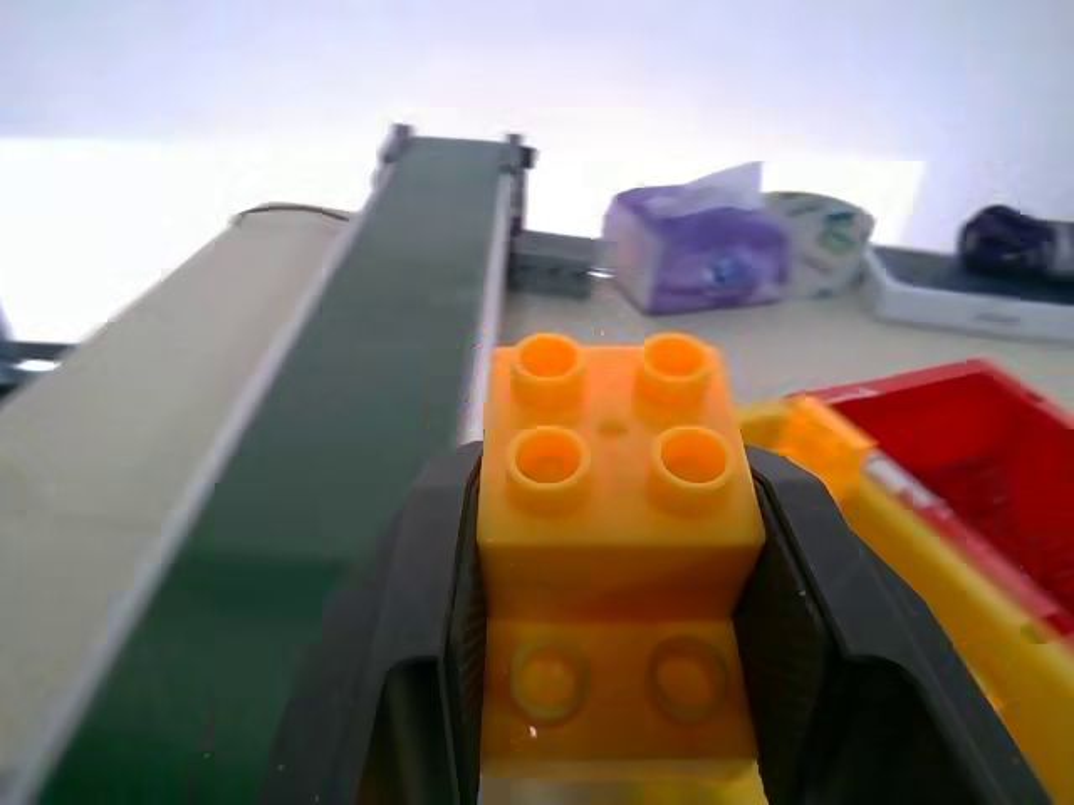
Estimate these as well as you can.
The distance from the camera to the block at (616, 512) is 7.4 cm.
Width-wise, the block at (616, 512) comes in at 3.1 cm.
